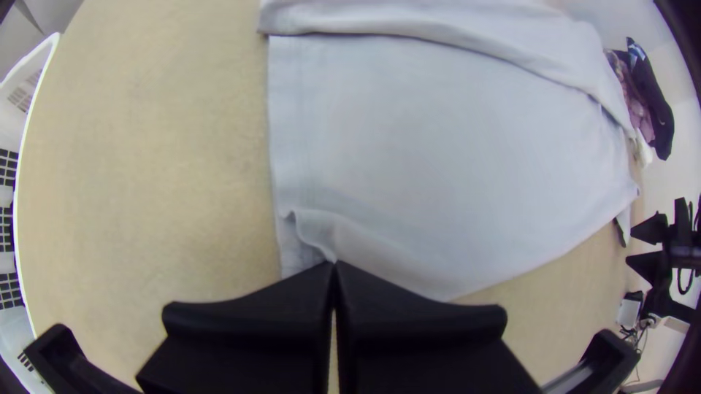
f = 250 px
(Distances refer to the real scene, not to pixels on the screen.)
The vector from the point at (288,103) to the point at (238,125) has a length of 31 mm.
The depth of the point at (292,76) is 135 mm.
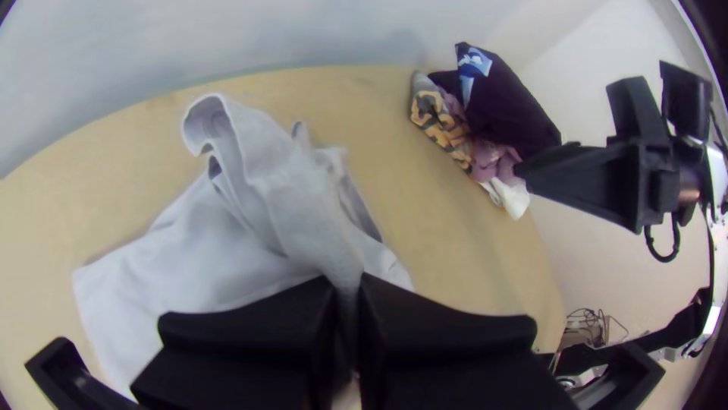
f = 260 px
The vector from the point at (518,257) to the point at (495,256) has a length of 92 mm.
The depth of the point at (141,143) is 219 mm.
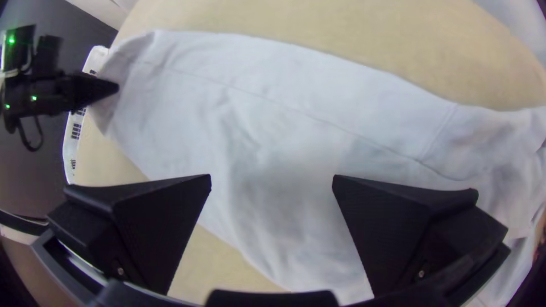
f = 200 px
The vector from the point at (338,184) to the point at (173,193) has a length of 83 mm.
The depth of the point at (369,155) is 128 mm.
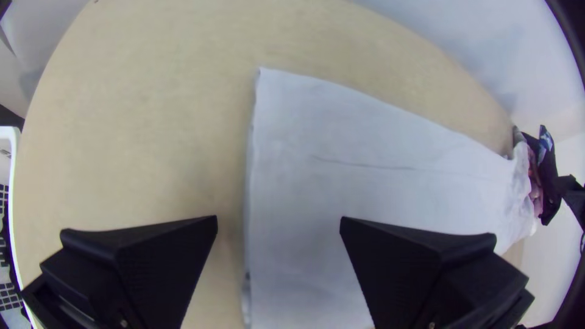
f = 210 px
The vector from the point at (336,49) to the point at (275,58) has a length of 65 mm.
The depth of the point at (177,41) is 144 mm.
